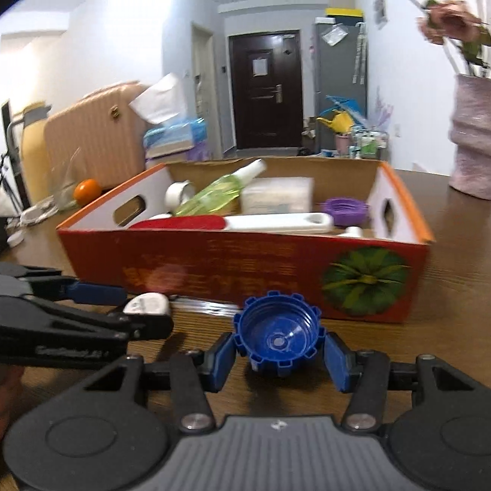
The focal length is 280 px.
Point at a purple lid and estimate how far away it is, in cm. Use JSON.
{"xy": [349, 212], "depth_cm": 31.0}
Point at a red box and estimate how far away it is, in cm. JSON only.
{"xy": [353, 278], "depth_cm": 17.7}
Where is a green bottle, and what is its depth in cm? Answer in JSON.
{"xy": [213, 198], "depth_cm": 32.2}
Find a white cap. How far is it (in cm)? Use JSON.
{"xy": [246, 174], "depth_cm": 33.6}
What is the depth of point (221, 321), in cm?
20.7
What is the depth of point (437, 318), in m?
0.20
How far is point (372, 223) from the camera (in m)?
0.32
